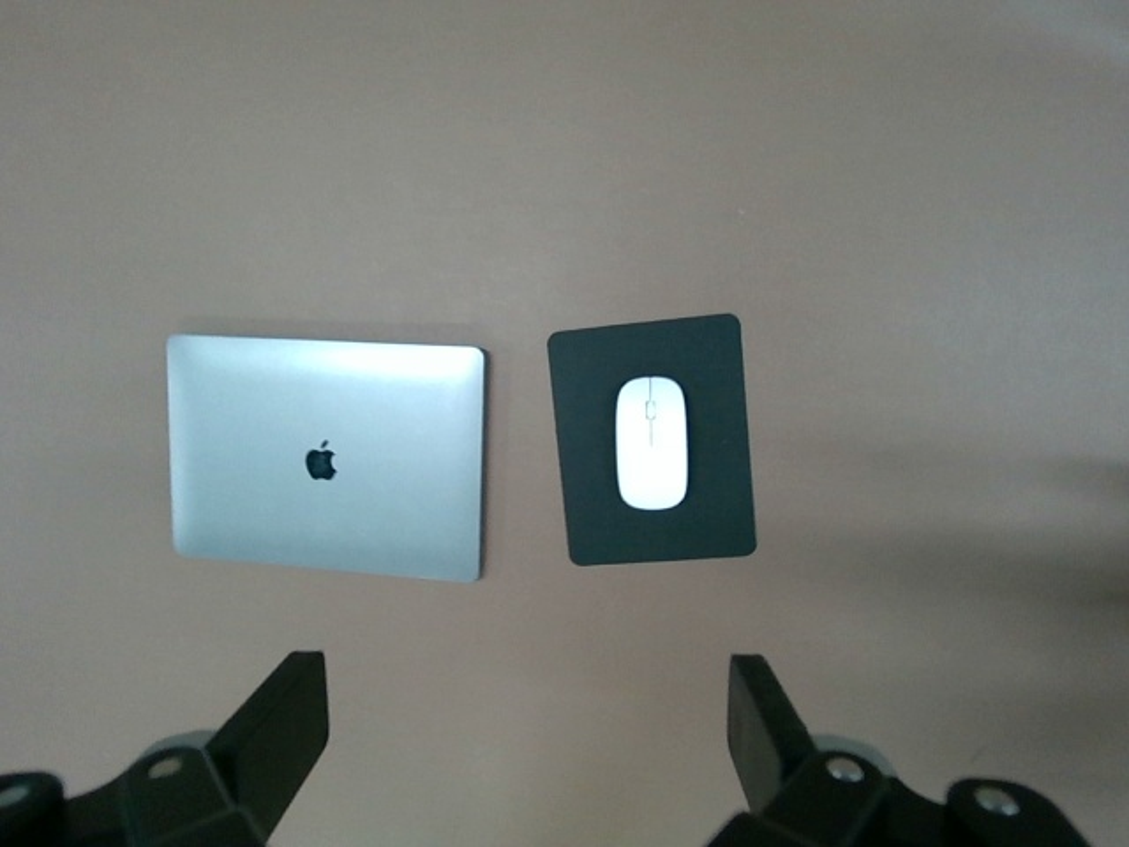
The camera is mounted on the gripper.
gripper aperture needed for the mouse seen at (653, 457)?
Around 2.3 in

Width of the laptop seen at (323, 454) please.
Around 8.3 in

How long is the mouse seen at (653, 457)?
Around 4.4 in

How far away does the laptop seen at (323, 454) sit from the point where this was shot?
Around 24.6 in

